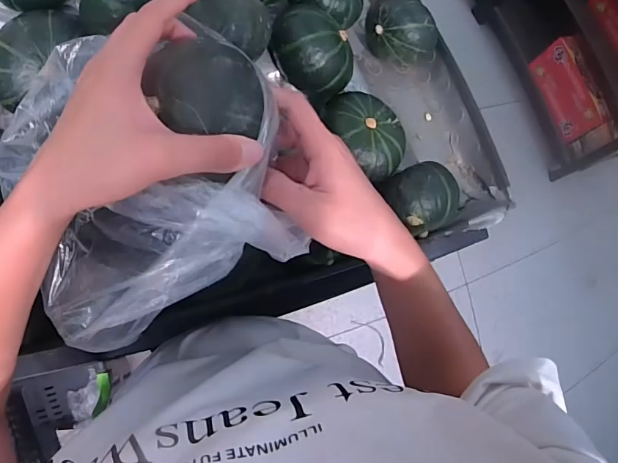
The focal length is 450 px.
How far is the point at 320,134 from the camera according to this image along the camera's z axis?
0.283m

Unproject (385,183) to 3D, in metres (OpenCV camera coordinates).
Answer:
(0.075, -0.044, 0.428)

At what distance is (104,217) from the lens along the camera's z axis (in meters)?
0.246

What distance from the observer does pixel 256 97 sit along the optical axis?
0.772 ft

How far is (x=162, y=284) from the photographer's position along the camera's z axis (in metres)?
0.232

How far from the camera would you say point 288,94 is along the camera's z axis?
283 mm

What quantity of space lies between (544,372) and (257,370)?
0.703ft

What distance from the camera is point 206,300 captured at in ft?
1.275

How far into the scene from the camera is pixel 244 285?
0.384 m

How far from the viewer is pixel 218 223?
0.239 m

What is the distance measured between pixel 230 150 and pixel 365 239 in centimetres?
10.9

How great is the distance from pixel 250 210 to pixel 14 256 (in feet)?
0.434

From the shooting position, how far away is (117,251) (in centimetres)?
24.0

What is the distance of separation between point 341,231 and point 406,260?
0.180 feet

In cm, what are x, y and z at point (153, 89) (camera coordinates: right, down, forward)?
(-8.2, -7.9, 22.8)

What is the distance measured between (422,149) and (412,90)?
0.265 feet

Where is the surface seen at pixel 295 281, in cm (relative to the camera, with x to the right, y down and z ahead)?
(-1.2, 4.5, 41.1)
